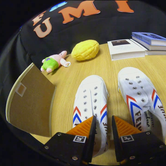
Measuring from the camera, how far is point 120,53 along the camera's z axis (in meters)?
0.278

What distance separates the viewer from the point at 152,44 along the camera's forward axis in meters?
0.175

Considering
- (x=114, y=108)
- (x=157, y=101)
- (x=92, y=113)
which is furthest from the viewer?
(x=114, y=108)

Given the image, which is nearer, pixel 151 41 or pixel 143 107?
pixel 143 107

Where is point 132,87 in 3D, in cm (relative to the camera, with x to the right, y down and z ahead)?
(10.0, 1.1, 12.9)

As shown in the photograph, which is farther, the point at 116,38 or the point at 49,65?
the point at 116,38

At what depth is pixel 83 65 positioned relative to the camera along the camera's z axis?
385 mm

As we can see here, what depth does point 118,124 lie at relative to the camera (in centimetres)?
9.3

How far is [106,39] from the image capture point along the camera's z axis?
0.559 metres

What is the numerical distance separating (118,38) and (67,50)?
0.537 meters

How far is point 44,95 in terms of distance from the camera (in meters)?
0.264

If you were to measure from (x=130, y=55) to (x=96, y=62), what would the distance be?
16.4 cm

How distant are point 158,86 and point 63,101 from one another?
32.3 centimetres

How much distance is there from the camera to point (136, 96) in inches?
4.44

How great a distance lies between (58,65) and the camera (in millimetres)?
505

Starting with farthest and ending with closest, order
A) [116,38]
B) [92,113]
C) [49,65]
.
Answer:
1. [116,38]
2. [49,65]
3. [92,113]

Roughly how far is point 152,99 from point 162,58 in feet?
1.004

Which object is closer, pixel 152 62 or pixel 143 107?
pixel 143 107

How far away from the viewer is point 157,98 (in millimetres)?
85

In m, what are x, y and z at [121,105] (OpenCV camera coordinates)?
(0.091, 0.063, 0.162)

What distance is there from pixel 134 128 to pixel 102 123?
0.195 feet

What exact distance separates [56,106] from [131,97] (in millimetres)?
254

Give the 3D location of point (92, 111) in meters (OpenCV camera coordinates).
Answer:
(0.017, 0.066, 0.145)
